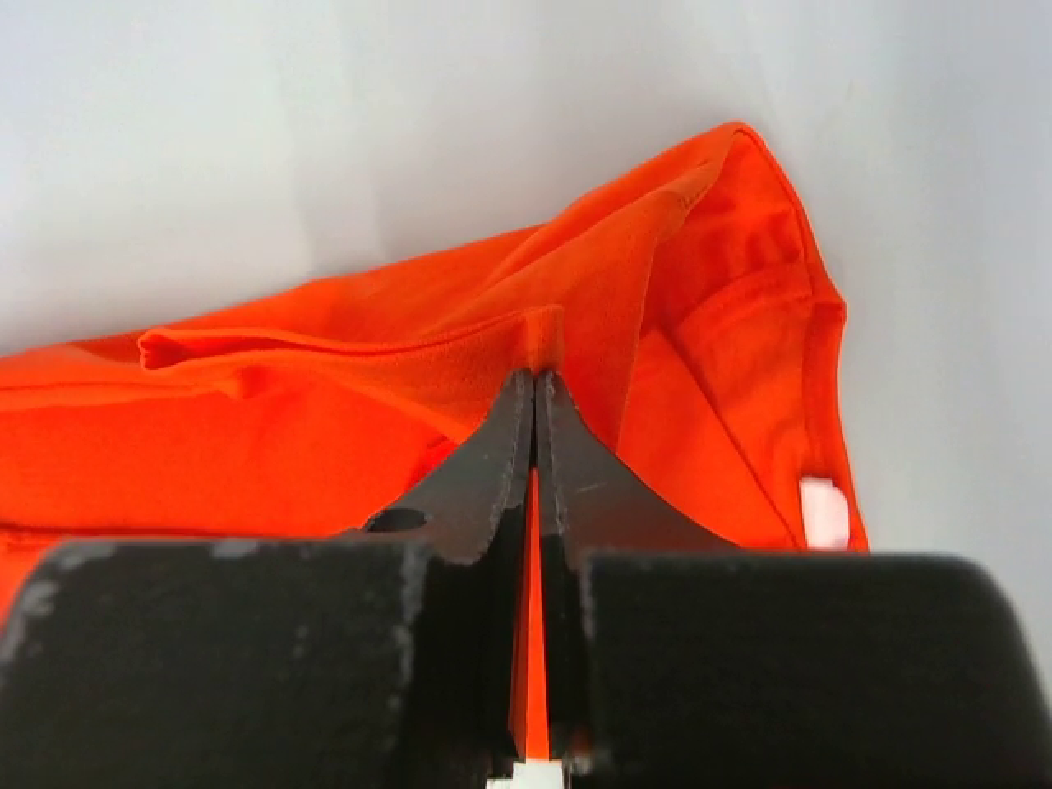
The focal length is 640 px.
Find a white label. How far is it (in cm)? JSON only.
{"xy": [822, 510], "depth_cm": 25.9}
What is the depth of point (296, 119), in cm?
37.0
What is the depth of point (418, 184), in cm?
34.0
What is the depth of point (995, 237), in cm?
25.1
